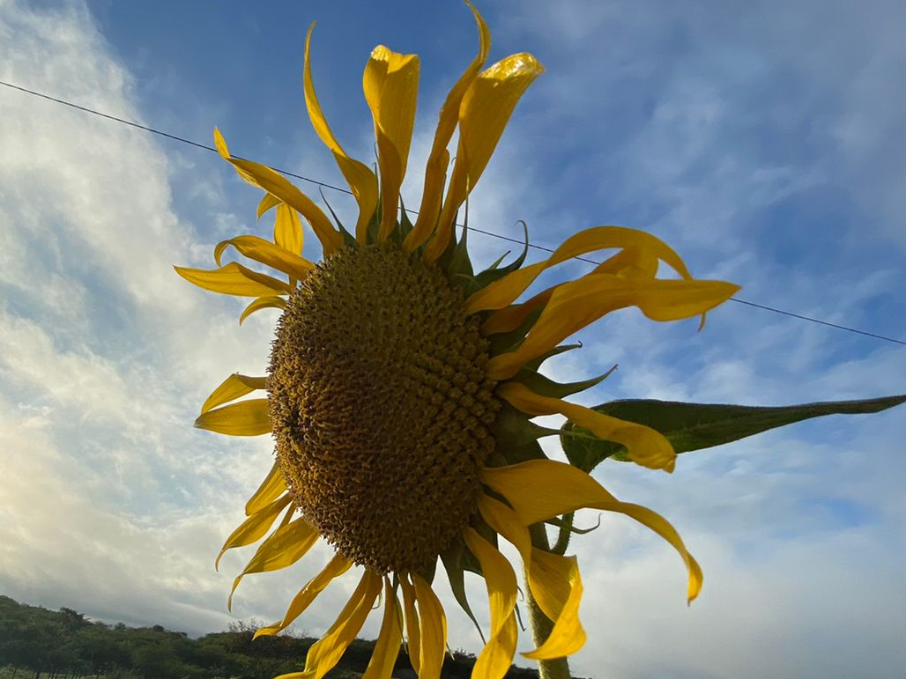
How far into the scene is the brown disc floret, counting from the camera? Measure in inches. Reply in plain English.
Roughly 17.4 inches.
Can you estimate how long the brown disc floret is? Measure in inches. Reply in plain English.
I'd say 6.2 inches.
